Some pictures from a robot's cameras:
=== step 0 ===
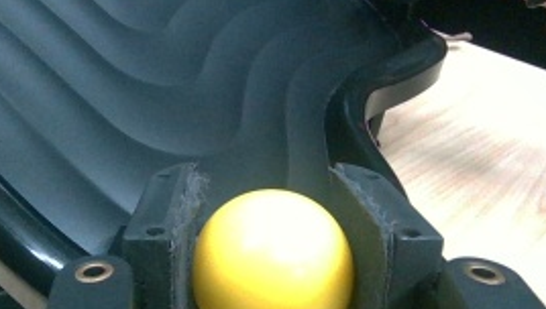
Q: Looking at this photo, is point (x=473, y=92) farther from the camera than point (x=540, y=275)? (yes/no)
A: yes
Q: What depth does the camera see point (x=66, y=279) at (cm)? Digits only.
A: 6.4
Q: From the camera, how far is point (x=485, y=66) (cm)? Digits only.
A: 51.7
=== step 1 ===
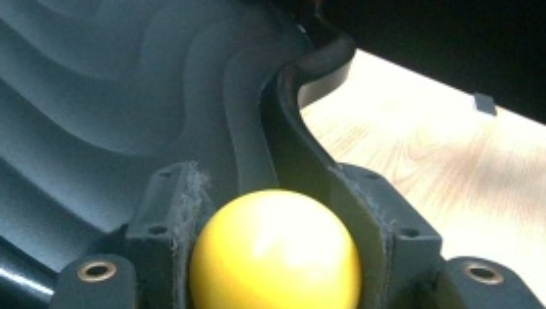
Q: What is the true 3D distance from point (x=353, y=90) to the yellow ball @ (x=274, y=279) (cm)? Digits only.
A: 43.5
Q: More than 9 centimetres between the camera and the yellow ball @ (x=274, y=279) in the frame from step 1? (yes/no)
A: no
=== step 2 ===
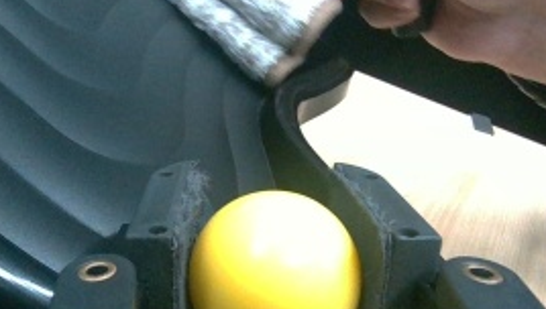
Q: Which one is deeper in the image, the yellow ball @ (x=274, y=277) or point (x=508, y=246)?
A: point (x=508, y=246)
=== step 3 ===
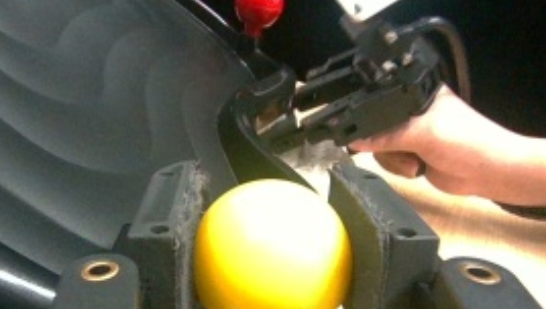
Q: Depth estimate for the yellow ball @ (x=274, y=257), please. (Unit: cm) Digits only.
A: 8.4
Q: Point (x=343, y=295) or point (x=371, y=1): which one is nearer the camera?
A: point (x=343, y=295)
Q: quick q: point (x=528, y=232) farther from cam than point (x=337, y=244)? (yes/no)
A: yes
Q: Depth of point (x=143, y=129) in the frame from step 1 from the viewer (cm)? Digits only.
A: 14.1
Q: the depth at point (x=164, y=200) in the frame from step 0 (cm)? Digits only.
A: 8.3
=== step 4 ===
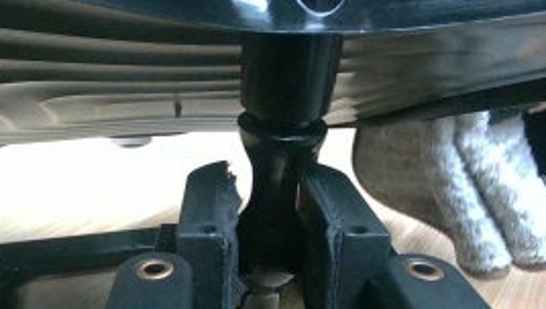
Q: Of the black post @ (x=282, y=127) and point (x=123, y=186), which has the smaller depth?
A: black post @ (x=282, y=127)
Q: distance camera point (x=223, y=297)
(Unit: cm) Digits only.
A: 7.8
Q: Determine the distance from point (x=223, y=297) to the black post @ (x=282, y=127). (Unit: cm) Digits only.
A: 3.6
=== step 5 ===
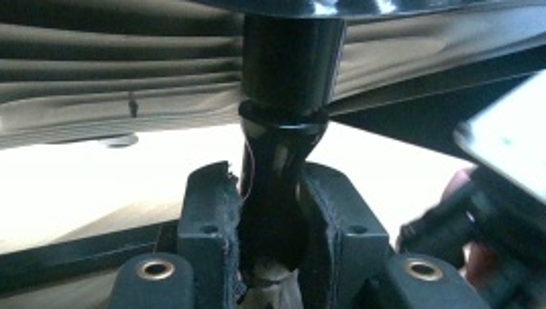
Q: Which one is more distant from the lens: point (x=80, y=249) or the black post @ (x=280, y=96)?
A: point (x=80, y=249)
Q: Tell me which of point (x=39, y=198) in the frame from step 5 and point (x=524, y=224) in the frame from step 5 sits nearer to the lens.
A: point (x=524, y=224) in the frame from step 5
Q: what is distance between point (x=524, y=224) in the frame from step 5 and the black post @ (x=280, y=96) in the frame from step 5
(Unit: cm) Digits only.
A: 19.5
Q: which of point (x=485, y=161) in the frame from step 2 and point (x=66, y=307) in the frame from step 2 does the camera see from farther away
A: point (x=485, y=161) in the frame from step 2
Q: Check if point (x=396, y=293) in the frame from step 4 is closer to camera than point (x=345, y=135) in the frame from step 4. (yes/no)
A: yes
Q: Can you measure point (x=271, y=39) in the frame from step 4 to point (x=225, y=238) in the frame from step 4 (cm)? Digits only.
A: 3.6
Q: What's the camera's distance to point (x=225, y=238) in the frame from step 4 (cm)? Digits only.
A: 7.8
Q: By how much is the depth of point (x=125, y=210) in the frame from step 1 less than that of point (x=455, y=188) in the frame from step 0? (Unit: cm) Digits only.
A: 22.2
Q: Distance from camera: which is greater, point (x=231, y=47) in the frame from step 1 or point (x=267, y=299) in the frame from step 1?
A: point (x=231, y=47) in the frame from step 1
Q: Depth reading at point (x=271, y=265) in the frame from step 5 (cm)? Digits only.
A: 9.8
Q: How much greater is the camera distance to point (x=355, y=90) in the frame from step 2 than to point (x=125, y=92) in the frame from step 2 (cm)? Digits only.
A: 39.2
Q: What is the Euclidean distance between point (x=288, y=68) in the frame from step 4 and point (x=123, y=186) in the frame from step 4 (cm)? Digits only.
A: 37.2
